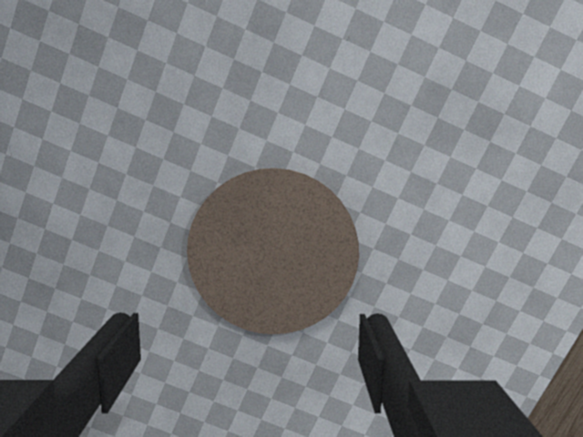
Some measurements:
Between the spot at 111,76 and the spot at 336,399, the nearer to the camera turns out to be the spot at 111,76.
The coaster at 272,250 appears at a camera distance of 25.0 cm.
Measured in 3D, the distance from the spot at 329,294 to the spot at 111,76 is 16.1 cm.
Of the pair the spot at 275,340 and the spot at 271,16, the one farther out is the spot at 275,340.
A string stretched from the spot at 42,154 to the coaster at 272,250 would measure 13.1 cm.
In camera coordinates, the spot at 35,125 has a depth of 24.0 cm.
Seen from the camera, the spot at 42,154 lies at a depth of 24.3 cm.
